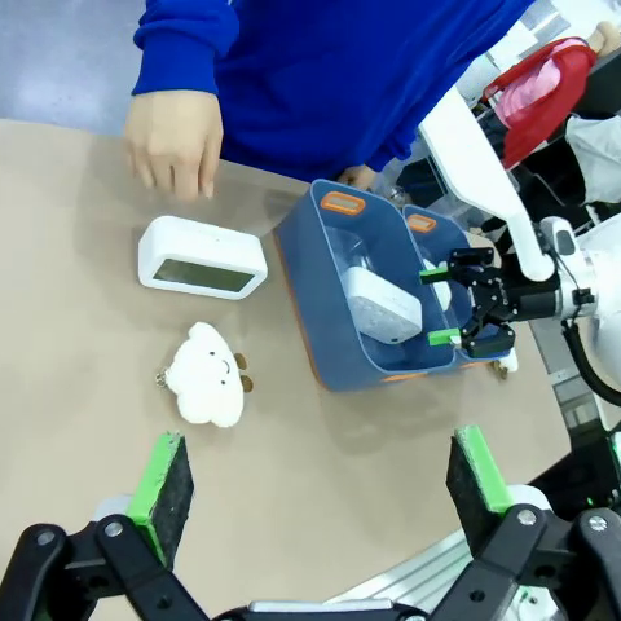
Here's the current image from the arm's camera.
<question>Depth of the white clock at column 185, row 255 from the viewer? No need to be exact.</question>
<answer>Looks like 45 centimetres.</answer>
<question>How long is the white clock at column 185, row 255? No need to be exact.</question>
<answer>Best guess, 14 centimetres.</answer>
